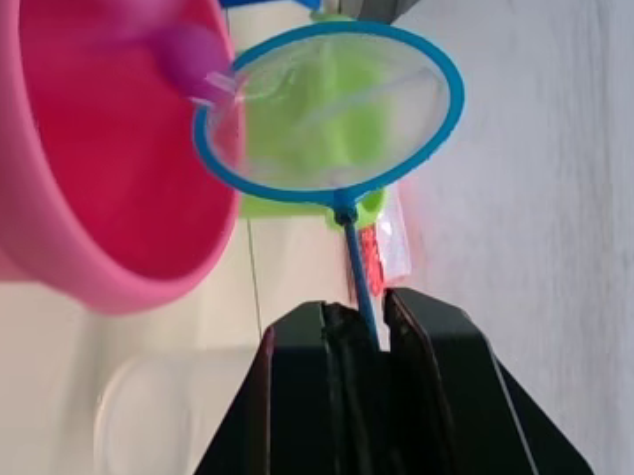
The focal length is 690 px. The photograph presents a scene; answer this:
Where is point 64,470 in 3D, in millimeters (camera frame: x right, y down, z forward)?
(-95, 88, 259)

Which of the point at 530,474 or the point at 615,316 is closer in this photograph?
the point at 530,474

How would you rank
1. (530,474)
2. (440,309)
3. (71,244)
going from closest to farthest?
(530,474)
(440,309)
(71,244)

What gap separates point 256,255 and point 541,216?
0.446m

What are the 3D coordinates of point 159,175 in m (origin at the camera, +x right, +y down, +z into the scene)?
(-0.050, -0.020, 0.224)

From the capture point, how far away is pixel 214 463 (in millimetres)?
64

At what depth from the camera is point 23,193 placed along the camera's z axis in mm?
147

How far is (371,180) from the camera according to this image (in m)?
0.178

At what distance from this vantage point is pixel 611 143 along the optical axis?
0.742 metres

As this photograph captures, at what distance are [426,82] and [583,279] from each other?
0.640 meters

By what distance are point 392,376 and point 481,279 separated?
0.751m

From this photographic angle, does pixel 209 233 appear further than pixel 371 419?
Yes

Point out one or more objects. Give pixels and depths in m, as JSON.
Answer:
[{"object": "pink fish", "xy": [196, 66], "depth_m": 0.215}]

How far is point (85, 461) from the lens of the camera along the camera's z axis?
0.269m

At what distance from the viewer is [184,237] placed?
0.212 meters

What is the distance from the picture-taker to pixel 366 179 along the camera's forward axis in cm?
17.8

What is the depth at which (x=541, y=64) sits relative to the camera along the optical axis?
29.63 inches

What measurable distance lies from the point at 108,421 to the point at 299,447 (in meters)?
0.243
